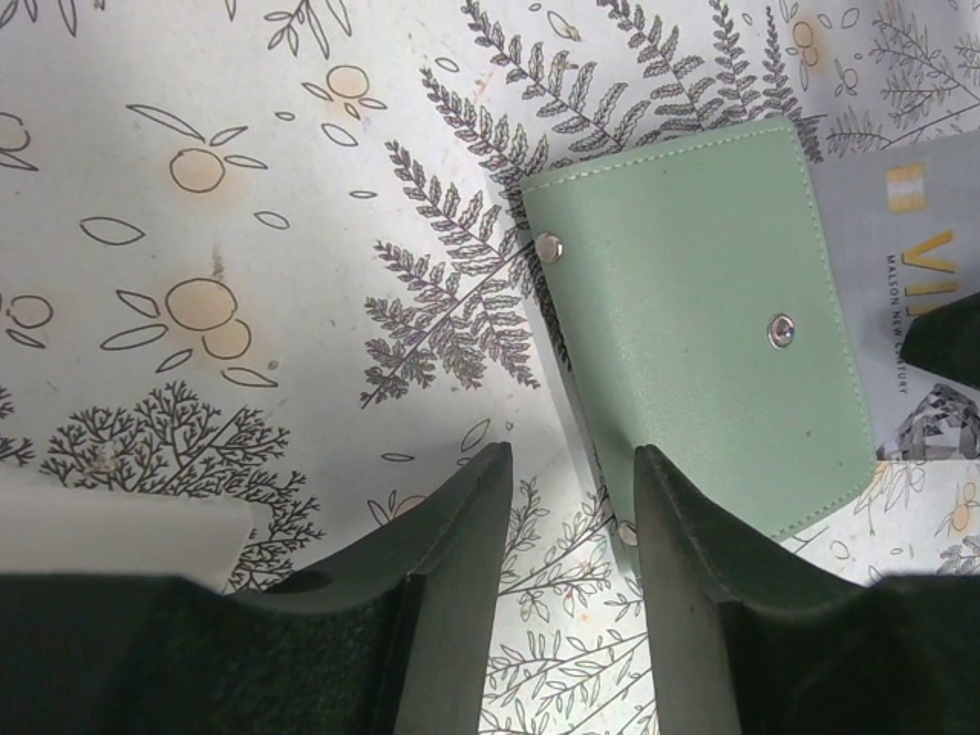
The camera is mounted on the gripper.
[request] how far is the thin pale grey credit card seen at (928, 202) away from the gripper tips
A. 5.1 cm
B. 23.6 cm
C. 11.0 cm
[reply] C
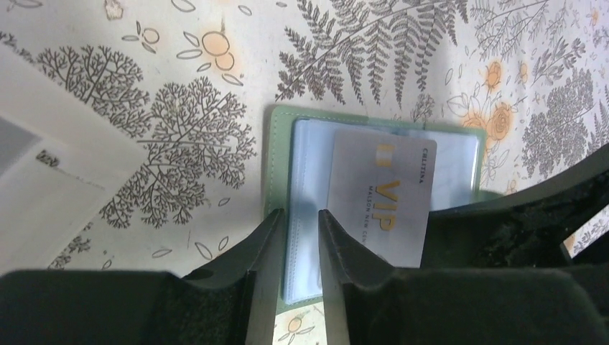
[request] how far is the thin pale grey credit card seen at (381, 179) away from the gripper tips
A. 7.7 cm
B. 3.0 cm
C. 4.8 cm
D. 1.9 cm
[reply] C
